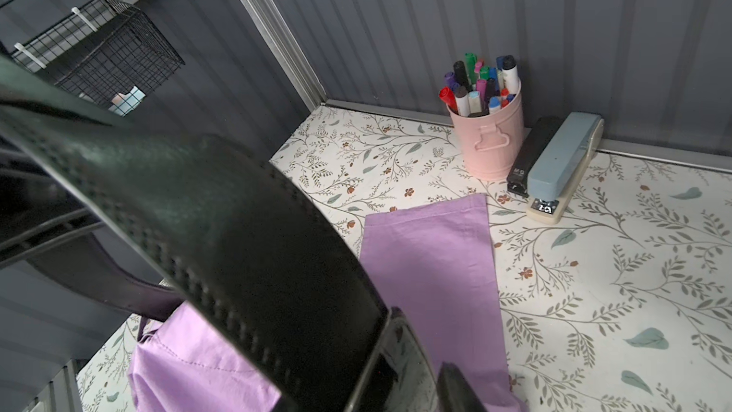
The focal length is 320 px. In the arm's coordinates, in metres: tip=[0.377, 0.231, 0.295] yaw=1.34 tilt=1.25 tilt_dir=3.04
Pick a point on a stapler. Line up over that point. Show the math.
Stapler: at (554, 177)
Spot straight below the gripper: (383, 381)
Gap right in the image: about 0.127 m
Gap up in the image: about 0.239 m
Image right, in the arm's axes = (cos(yaw), sin(yaw)) = (cos(1.34), sin(1.34)) = (0.229, 0.973)
Image up, in the arm's axes = (-sin(yaw), cos(yaw)) = (-0.973, 0.229)
Move = gap right * image right + gap up * image up = 0.127 * (0.229, 0.973) + 0.239 * (-0.973, 0.229) = (-0.203, 0.178) m
Target = tip + move = (0.377, 0.231) + (-0.203, 0.178) = (0.174, 0.409) m
Length of the move = sqrt((-0.203)^2 + 0.178^2) = 0.270 m
Already lined up (within 0.02 m)? 0.270 >= 0.02, so no
